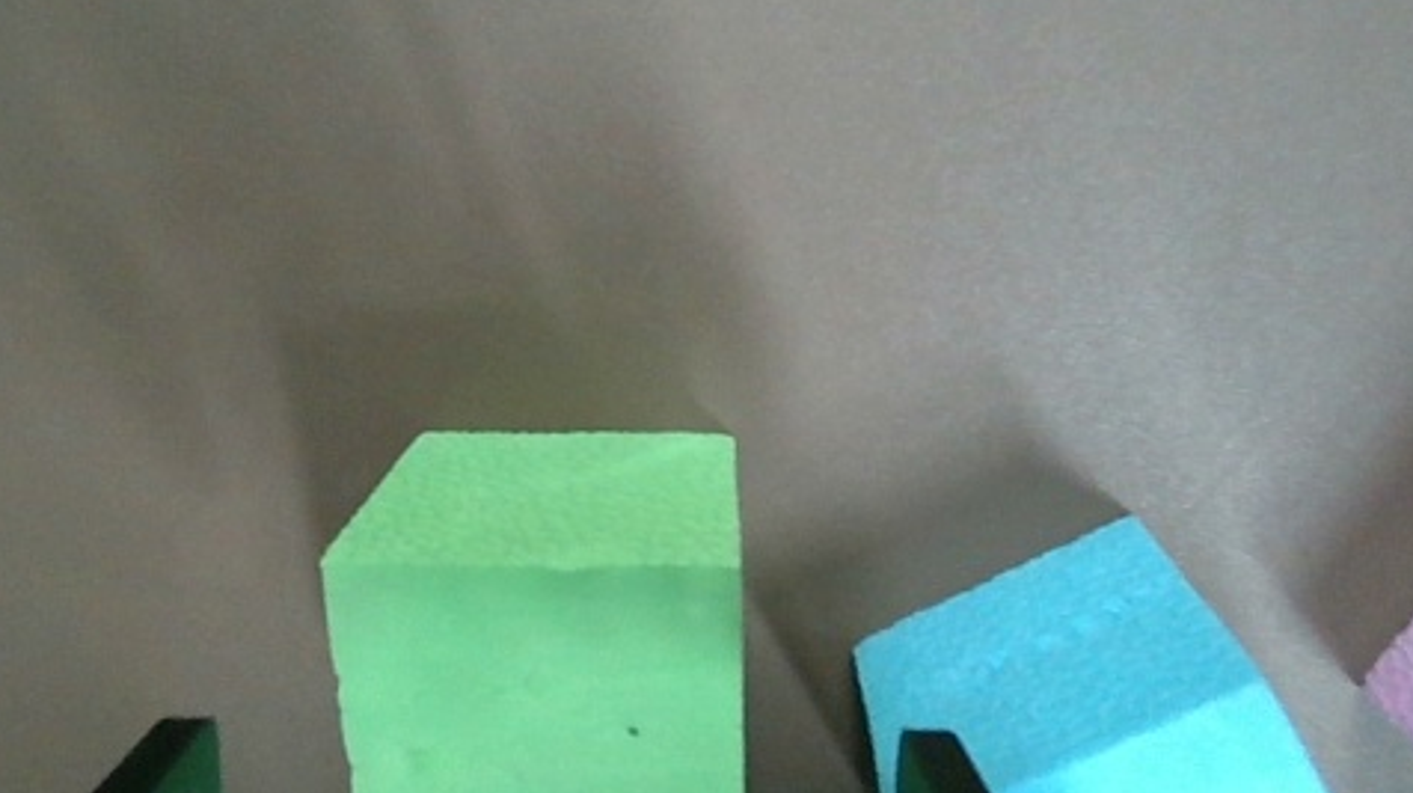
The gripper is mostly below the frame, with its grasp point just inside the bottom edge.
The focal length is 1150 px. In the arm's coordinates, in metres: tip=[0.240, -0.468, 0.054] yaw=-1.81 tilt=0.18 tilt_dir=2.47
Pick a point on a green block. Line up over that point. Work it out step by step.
Green block: pixel (535, 592)
Going straight down, the gripper lands at: (568, 755)
Gap right in the image ~ -0.003 m
Gap up in the image ~ 0.027 m
Image right, in the arm's axes = (cos(yaw), sin(yaw)) = (cos(-1.81), sin(-1.81)) = (-0.237, -0.972)
Image up, in the arm's axes = (-sin(yaw), cos(yaw)) = (0.972, -0.237)
Move = gap right * image right + gap up * image up = -0.003 * (-0.237, -0.972) + 0.027 * (0.972, -0.237) = (0.027, -0.003) m
Goal = tip + move = (0.240, -0.468) + (0.027, -0.003) = (0.267, -0.471) m
Length of the move = sqrt(0.027**2 + (-0.003)**2) = 0.027 m
Already lined up (within 0.02 m)? 0.027 >= 0.02, so no
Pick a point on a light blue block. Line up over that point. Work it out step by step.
Light blue block: pixel (1141, 758)
Going straight down, the gripper lands at: (568, 755)
Gap right in the image ~ 0.083 m
Gap up in the image ~ 0.001 m
Image right, in the arm's axes = (cos(yaw), sin(yaw)) = (cos(-1.81), sin(-1.81)) = (-0.237, -0.972)
Image up, in the arm's axes = (-sin(yaw), cos(yaw)) = (0.972, -0.237)
Move = gap right * image right + gap up * image up = 0.083 * (-0.237, -0.972) + 0.001 * (0.972, -0.237) = (-0.019, -0.081) m
Goal = tip + move = (0.240, -0.468) + (-0.019, -0.081) = (0.221, -0.549) m
Length of the move = sqrt((-0.019)**2 + (-0.081)**2) = 0.083 m
Already lined up (within 0.02 m)? 0.083 >= 0.02, so no
